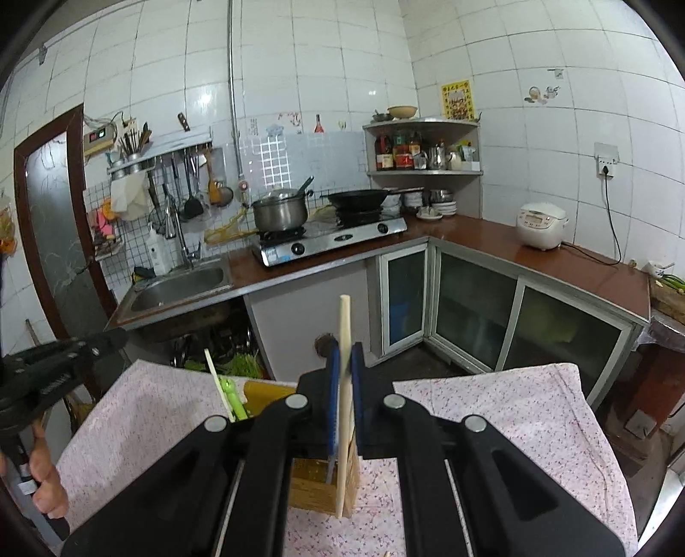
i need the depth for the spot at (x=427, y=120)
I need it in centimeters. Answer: 129.1 cm
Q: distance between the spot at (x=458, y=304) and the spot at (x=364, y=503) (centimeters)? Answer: 118.3 cm
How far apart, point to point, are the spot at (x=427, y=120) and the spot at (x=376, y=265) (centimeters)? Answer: 94.7 cm
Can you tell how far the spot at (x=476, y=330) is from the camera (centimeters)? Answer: 119.7 cm
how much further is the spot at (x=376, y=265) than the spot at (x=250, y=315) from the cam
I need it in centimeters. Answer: 21.1 cm
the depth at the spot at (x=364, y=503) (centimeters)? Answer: 25.6 cm
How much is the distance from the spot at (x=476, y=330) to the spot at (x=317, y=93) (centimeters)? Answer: 163.1 cm
